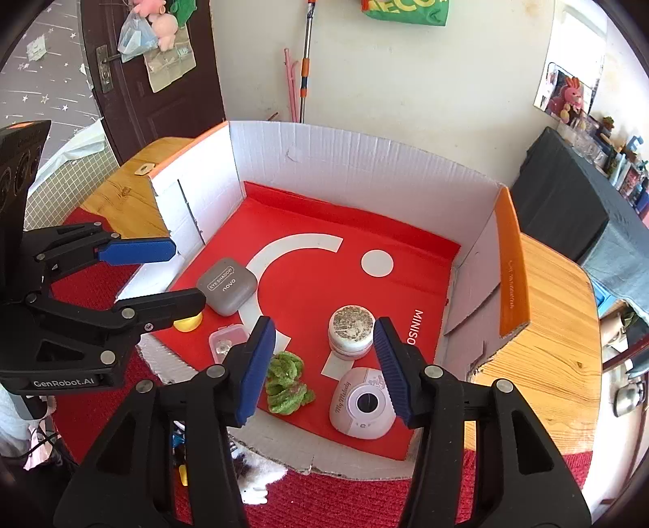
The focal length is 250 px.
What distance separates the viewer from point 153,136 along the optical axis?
104.7cm

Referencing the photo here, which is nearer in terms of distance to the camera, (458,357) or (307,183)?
(458,357)

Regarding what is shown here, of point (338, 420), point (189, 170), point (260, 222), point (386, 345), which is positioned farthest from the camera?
point (260, 222)

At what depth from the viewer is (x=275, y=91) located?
1.171m

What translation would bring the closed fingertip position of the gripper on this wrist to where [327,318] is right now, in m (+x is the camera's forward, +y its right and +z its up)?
(0.093, 0.003, -0.015)

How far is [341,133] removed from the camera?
21.1 cm

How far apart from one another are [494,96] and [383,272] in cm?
106.8

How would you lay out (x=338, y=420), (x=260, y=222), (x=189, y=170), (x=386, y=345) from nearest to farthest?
(x=386, y=345) < (x=338, y=420) < (x=189, y=170) < (x=260, y=222)

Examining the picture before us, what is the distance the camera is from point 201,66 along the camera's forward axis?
104.5cm

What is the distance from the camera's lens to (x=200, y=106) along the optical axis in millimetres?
1236

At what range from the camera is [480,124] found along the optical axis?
0.834 m

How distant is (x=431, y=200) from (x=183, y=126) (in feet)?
5.170

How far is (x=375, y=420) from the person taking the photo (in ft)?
0.476

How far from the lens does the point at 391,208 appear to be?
24.8 cm

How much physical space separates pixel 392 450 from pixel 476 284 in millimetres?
151

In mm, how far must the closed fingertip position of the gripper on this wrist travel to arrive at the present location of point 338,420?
81

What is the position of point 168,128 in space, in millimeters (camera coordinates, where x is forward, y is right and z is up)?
(1118, -903, 778)

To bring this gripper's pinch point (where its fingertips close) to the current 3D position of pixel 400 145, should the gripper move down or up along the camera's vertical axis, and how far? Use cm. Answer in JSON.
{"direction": "up", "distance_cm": 13.7}

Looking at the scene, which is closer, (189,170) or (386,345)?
(386,345)

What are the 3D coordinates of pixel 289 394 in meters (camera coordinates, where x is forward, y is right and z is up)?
(0.161, -0.024, -0.096)

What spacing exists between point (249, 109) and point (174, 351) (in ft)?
5.187

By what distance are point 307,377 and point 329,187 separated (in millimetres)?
190

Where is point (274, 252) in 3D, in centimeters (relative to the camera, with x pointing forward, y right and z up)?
(26.6, -5.2, 0.8)

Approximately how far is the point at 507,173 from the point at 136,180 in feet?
4.674

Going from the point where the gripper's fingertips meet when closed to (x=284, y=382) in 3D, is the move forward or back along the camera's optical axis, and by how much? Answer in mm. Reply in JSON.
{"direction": "forward", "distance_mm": 38}

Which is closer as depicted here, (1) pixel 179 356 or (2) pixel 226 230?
(1) pixel 179 356

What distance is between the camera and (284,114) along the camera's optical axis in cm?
127.0
